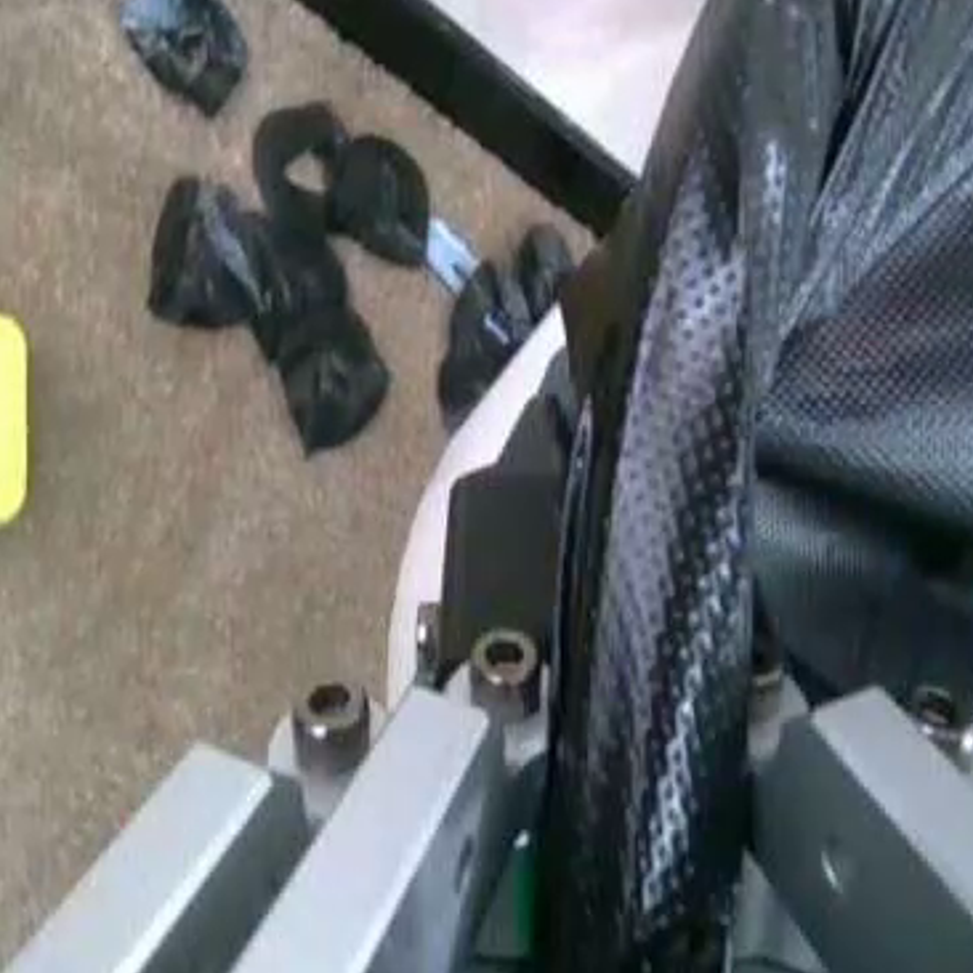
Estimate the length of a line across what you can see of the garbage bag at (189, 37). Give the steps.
Actual span ≈ 5.2 cm
Opposite edges: (152, 75), (222, 6)
Apparent span = √((222 − 152)² + (75 − 6)²) = 98 px
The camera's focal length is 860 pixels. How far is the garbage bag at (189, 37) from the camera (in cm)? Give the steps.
Distance from the camera = focal length × actual span / apparent span = 860 × 5.2 / 98 = 45.6 cm
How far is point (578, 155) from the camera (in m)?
0.561
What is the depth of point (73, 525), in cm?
39.2
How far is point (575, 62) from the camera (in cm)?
51.4
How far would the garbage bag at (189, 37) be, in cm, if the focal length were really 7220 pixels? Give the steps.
Distance from the camera = focal length × actual span / apparent span = 7220 × 5.2 / 98 = 383.1 cm
